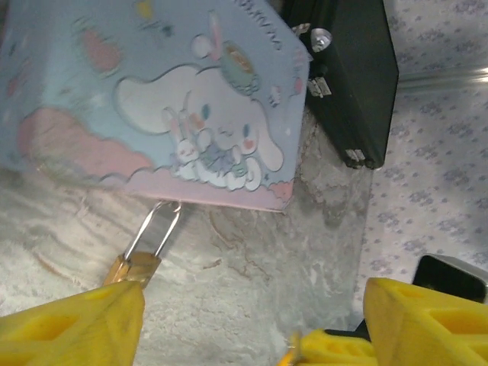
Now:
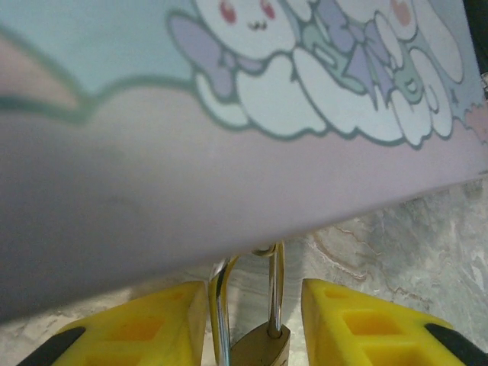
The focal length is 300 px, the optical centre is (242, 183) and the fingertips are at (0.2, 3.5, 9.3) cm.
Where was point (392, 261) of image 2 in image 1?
[253, 245]
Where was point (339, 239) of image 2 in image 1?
[224, 221]
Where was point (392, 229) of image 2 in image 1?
[260, 227]
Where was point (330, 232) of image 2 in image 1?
[220, 216]
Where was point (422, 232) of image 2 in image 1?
[281, 235]
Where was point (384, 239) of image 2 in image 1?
[253, 231]
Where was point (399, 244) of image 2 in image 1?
[262, 237]
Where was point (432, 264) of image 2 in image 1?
[281, 256]
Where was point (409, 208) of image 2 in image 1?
[277, 219]
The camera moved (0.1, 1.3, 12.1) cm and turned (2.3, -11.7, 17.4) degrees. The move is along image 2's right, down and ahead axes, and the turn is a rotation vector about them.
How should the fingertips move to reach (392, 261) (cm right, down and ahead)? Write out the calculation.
In image 1: (253, 245)
Lens distortion: small
Without the rotation = (253, 245) rotated by (-2.3, 11.7, -17.4) degrees = (336, 244)
Disparity in x = 336 − 392 = -56 px
Pixels from centre = 336 − 242 = 94 px
Depth = (focal length × move right − pixels from centre × move ahead) ÷ disparity = (300 × 0.1 − 94 × 12.1) ÷ (-56) = (30 − 1137.4) ÷ (-56) = -1107.4 ÷ (-56) = 19.8 cm
Right of the camera = (x − centre x) × depth ÷ focal length = (392 − 242) × 19.8 ÷ 300 = 9.9 cm
Down from the camera = (y − centre y) × depth ÷ focal length = (261 − 183) × 19.8 ÷ 300 = 5.1 cm
Offset = (right, down, depth) − fingertips = (9.9, 5.1, 19.8) − (0.2, 3.5, 9.3) = (9.7, 1.6, 10.5) cm
Is that point where the fingertips would close? no
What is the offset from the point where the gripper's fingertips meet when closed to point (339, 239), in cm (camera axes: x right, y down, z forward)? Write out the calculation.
In image 1: (224, 221)
Lens distortion: small
Without the rotation = (224, 221) rotated by (-2.3, 11.7, -17.4) degrees = (299, 228)
Disparity in x = 299 − 339 = -40 px
Pixels from centre = 299 − 242 = 57 px
Depth = (focal length × move right − pixels from centre × move ahead) ÷ disparity = (300 × 0.1 − 57 × 12.1) ÷ (-40) = (30 − 689.7) ÷ (-40) = -659.7 ÷ (-40) = 16.5 cm
Right of the camera = (x − centre x) × depth ÷ focal length = (339 − 242) × 16.5 ÷ 300 = 5.3 cm
Down from the camera = (y − centre y) × depth ÷ focal length = (239 − 183) × 16.5 ÷ 300 = 3.1 cm
Offset = (right, down, depth) − fingertips = (5.3, 3.1, 16.5) − (0.2, 3.5, 9.3) = (5.1, -0.4, 7.2) cm
Is that point where the fingertips would close? no
